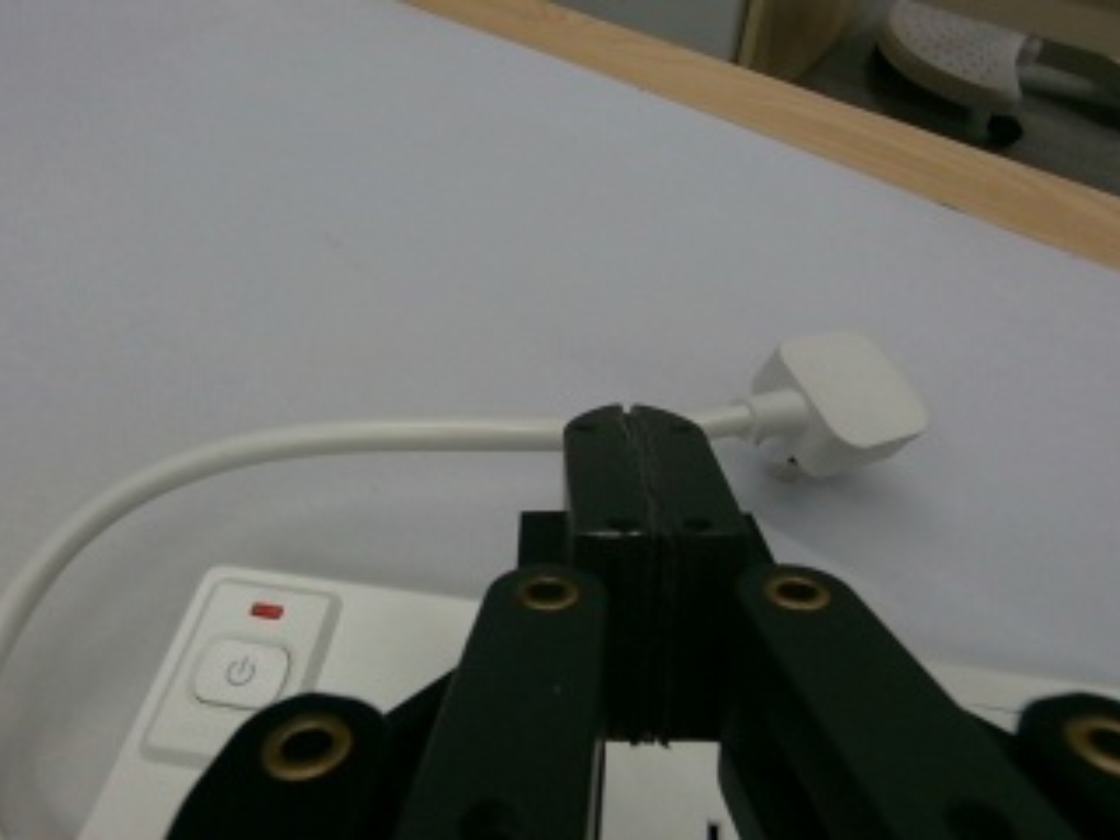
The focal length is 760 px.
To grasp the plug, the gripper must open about 3.8 cm.
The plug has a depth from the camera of 19.7 cm.
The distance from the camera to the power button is 15.2 cm.
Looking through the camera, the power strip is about 15.7 cm away.
